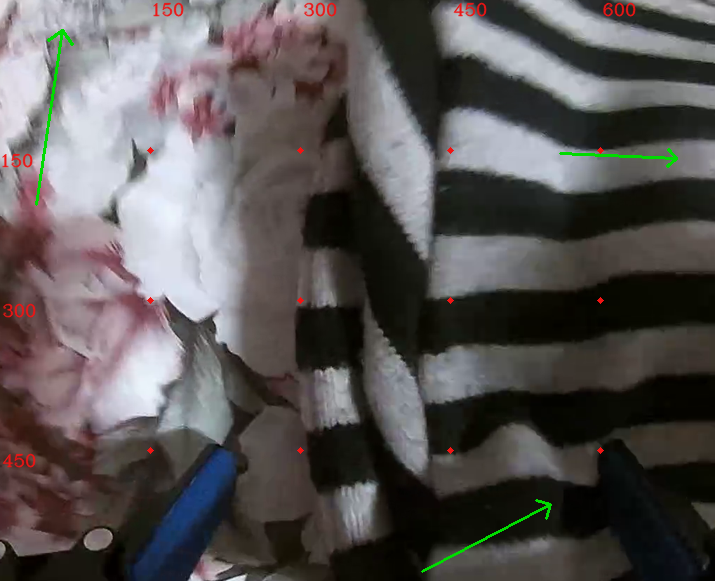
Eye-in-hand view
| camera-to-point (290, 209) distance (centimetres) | 13.7 |
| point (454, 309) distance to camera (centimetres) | 9.6 |
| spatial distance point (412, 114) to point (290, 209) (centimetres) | 5.4 |
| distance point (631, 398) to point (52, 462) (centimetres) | 17.9 |
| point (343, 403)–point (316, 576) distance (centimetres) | 5.7 |
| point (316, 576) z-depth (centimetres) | 10.6 |
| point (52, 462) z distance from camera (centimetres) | 11.0 |
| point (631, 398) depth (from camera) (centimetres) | 9.2 |
